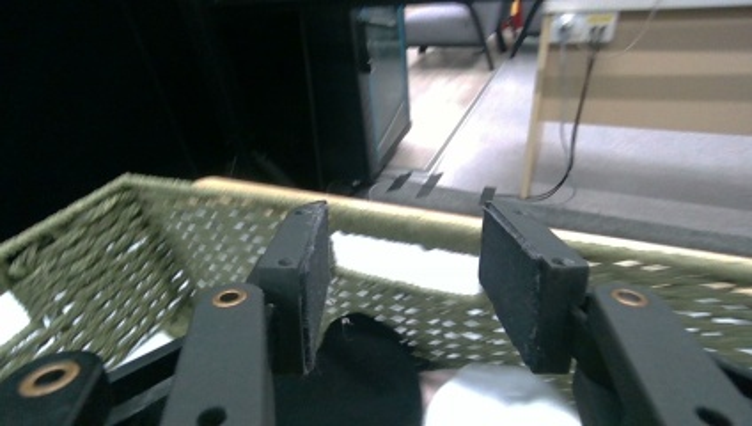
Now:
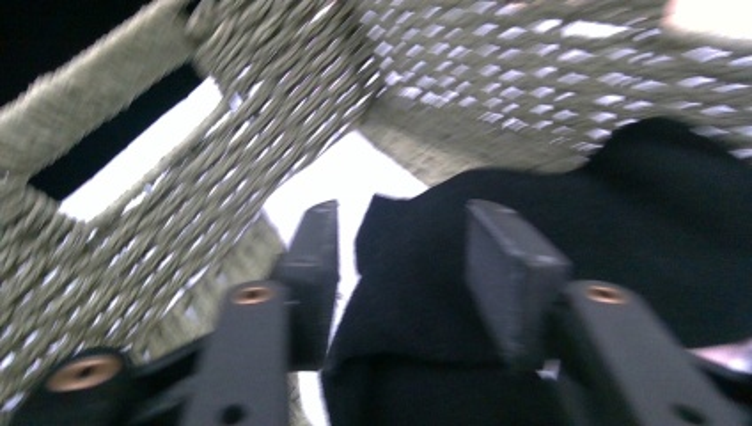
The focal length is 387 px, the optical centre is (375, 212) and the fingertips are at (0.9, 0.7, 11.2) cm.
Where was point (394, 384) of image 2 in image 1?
out of view
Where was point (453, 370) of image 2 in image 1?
out of view
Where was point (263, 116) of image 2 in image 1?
[73, 329]
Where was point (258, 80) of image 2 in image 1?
[71, 301]
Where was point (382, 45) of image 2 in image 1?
[189, 262]
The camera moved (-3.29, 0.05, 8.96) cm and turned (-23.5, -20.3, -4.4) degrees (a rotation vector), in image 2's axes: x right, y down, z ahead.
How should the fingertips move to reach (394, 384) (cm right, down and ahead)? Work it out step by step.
Same point in image 1: out of view, so can't triangulate
Depth by eye ≈ 10.5 cm
Right of the camera = (x − centre x) × depth ÷ focal length = (394 − 375) × 10.5 ÷ 387 = 0.5 cm
Down from the camera = (y − centre y) × depth ÷ focal length = (384 − 212) × 10.5 ÷ 387 = 4.7 cm
Offset = (right, down, depth) − fingertips = (0.5, 4.7, 10.5) − (0.9, 0.7, 11.2) = (-0.4, 4.0, -0.7) cm
If I closed now, would that point be between the fingertips? no
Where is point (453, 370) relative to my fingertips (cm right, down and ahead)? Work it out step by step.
Same point in image 1: out of view, so can't triangulate
Depth by eye ≈ 10.0 cm
Right of the camera = (x − centre x) × depth ÷ focal length = (453 − 375) × 10.0 ÷ 387 = 2.0 cm
Down from the camera = (y − centre y) × depth ÷ focal length = (370 − 212) × 10.0 ÷ 387 = 4.1 cm
Offset = (right, down, depth) − fingertips = (2.0, 4.1, 10.0) − (0.9, 0.7, 11.2) = (1.1, 3.4, -1.2) cm
If I closed now, would that point be between the fingertips? no
